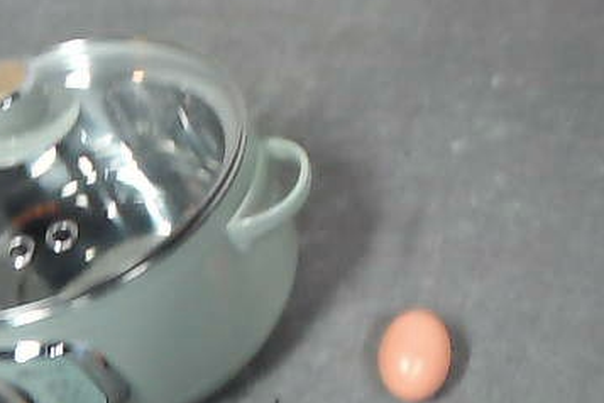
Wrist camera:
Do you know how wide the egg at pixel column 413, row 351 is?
4.3 centimeters

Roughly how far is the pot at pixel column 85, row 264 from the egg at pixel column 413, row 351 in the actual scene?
24.3 centimeters

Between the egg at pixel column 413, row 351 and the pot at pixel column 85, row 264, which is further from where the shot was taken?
The pot

